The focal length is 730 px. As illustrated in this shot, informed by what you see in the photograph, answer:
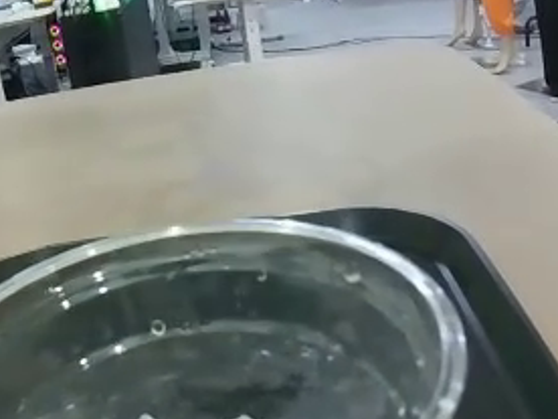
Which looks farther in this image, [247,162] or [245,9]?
[245,9]

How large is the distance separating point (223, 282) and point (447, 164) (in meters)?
0.338

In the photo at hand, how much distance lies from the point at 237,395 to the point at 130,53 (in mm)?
2462

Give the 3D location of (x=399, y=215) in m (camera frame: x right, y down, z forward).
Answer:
(0.061, 0.003, 0.364)

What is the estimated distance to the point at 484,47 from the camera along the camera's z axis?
4.220 m

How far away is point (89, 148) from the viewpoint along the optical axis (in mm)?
556

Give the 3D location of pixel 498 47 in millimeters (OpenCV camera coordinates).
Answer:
(1260, -916, 3949)

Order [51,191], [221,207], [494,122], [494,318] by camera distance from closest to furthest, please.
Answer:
[494,318], [221,207], [51,191], [494,122]

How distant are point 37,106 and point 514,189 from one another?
49.2 cm

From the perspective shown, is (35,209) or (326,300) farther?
(35,209)

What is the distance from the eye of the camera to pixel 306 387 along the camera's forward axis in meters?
0.144

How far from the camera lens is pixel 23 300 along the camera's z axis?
0.135 m

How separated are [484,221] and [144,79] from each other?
1.519 ft

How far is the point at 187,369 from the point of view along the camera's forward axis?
0.150 metres

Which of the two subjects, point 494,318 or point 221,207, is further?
point 221,207

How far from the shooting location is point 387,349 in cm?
12.8

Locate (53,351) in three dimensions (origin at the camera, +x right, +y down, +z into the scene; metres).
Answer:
(-0.046, 0.029, 0.140)

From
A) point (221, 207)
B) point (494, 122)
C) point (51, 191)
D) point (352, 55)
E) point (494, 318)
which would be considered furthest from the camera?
point (352, 55)

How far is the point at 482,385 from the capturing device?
0.261m

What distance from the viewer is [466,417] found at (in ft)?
0.807

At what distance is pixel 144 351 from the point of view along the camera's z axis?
0.150 metres

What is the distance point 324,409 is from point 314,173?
33.0cm

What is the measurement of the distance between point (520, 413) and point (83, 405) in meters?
0.166
